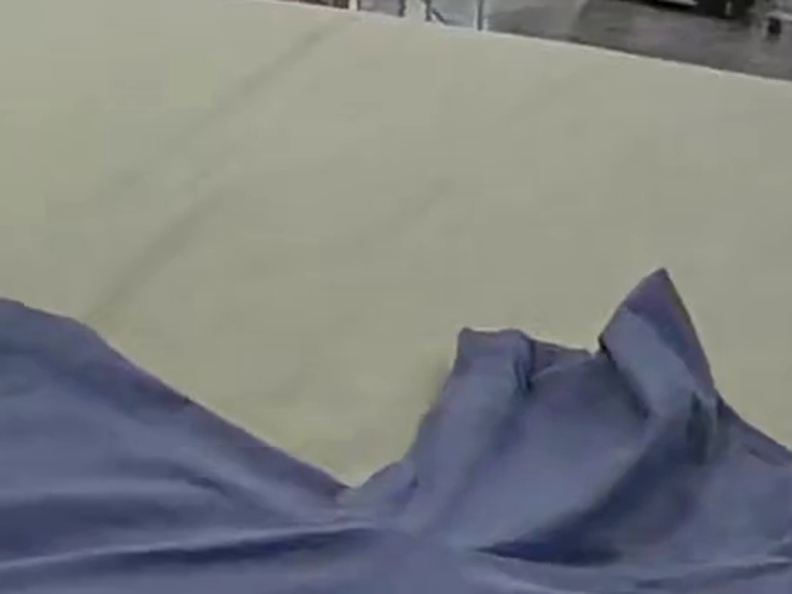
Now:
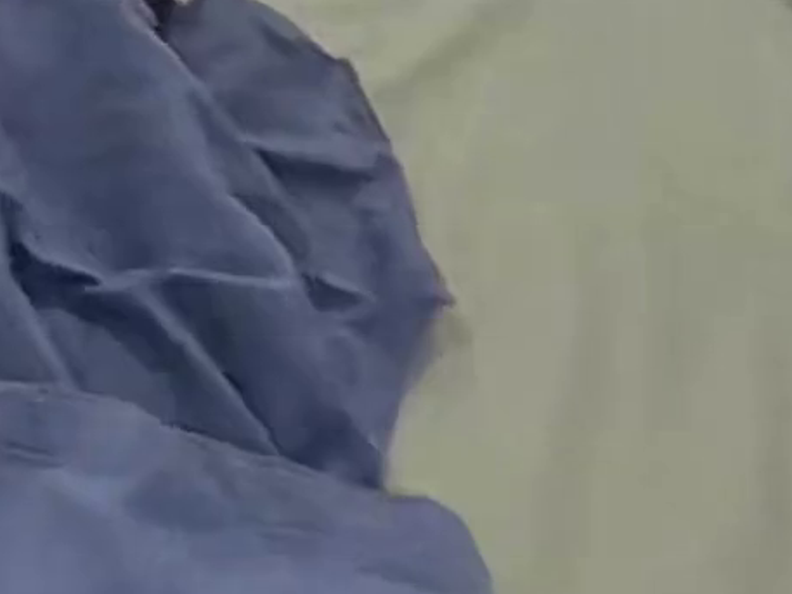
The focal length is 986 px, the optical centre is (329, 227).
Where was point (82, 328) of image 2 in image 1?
out of view
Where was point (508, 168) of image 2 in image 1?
out of view
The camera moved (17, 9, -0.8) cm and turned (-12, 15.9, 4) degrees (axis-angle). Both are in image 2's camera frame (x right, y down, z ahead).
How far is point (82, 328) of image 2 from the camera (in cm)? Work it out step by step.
Same point in image 1: out of view, so can't triangulate
Depth by eye: about 28.9 cm
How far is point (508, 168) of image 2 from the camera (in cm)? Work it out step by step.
Same point in image 1: out of view, so can't triangulate
Depth by eye: about 43.1 cm
